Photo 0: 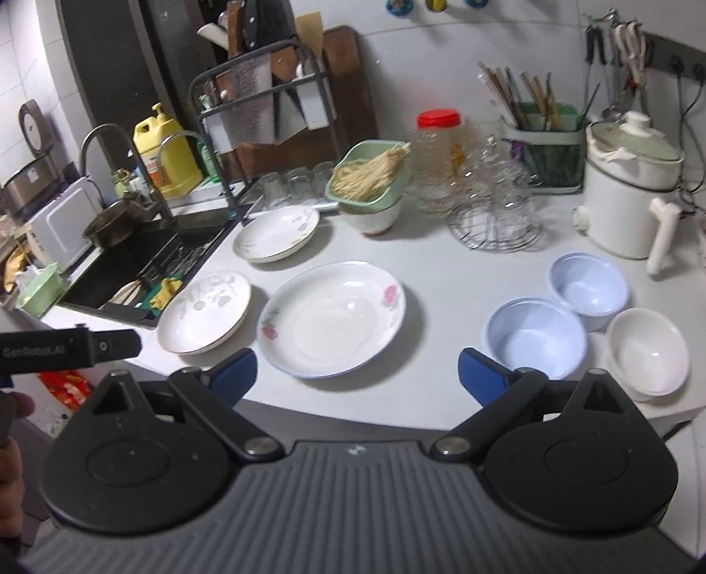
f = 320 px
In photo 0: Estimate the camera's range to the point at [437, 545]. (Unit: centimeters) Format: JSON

{"estimate_cm": 3.2}

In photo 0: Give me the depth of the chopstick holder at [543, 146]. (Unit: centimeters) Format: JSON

{"estimate_cm": 52.3}

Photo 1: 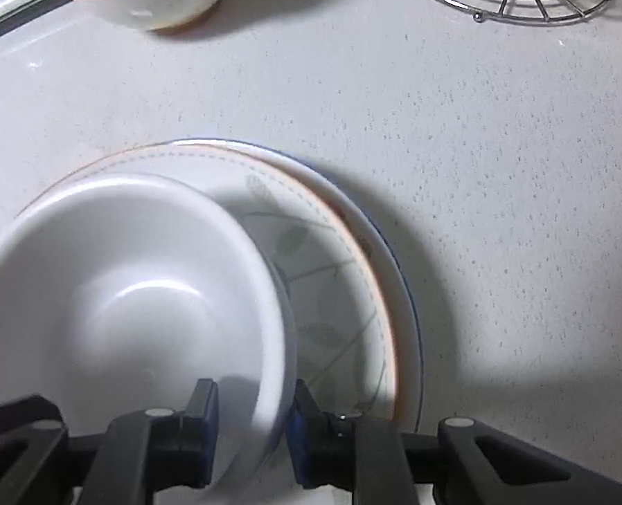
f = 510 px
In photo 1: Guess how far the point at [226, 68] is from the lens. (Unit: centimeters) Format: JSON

{"estimate_cm": 27.8}

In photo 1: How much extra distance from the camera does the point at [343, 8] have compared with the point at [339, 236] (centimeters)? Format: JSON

{"estimate_cm": 11.0}

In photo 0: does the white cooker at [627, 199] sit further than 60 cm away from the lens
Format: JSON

{"estimate": false}

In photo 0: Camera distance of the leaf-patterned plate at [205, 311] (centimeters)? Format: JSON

{"estimate_cm": 52.8}

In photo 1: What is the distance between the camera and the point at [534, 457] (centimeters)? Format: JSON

{"estimate_cm": 7.8}

